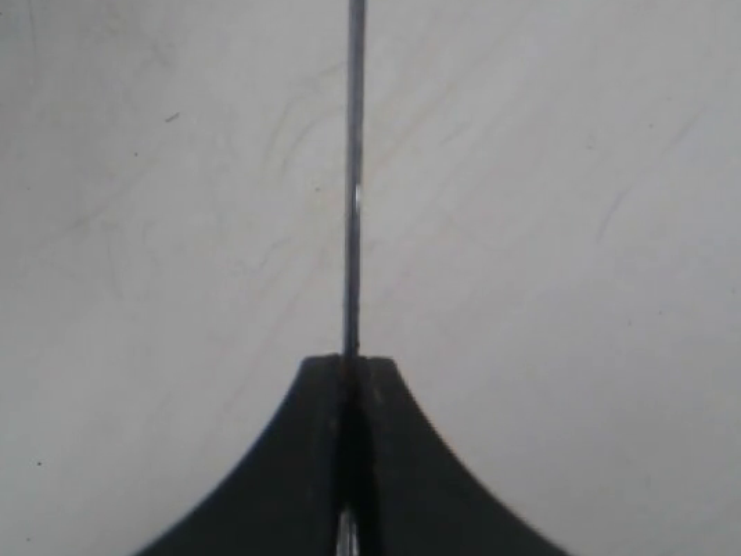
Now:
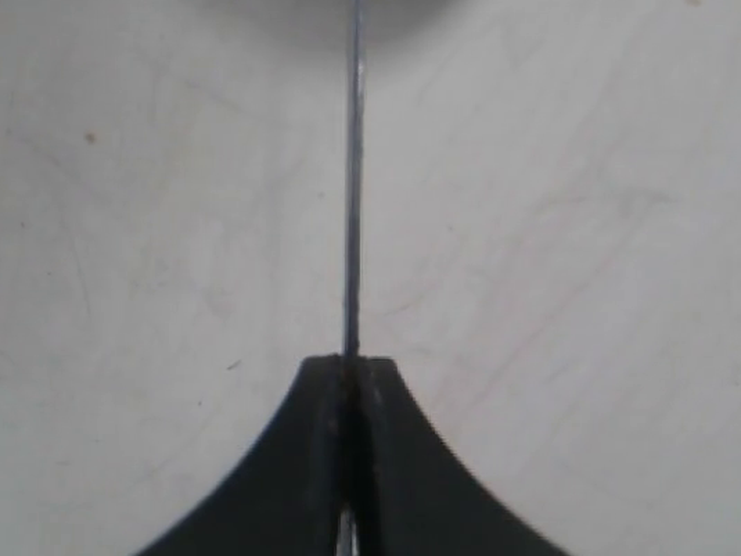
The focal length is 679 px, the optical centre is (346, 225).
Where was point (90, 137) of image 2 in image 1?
out of view
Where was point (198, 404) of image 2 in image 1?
[134, 154]
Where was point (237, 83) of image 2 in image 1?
out of view
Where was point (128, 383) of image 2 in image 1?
[67, 131]
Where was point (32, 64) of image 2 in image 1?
out of view
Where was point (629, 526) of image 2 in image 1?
[491, 272]
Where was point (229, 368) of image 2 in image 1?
[167, 120]
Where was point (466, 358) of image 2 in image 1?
[380, 119]
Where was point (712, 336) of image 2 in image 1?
[578, 105]
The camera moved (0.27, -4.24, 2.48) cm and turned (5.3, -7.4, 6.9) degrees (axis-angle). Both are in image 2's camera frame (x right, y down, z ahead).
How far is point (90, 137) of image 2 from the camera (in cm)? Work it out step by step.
In image 1: out of view, so can't triangulate
Depth by eye: about 16.1 cm
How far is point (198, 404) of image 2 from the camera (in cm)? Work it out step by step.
In image 1: (134, 154)
Lens distortion: small
Corrected for the turn = (134, 154) rotated by (-5.3, 7.4, -6.9) degrees = (225, 238)
Shift in y = 238 - 404 = -166 px
Pixels from centre = 238 - 225 = 13 px
Depth = (focal length * move down - pixels from centre * move ahead) / shift = (679 * (-4.24) - 13 * 2.48) / (-166) = (-2878.96 - 32.24) / (-166) = -2911.2 / (-166) = 17.5 cm
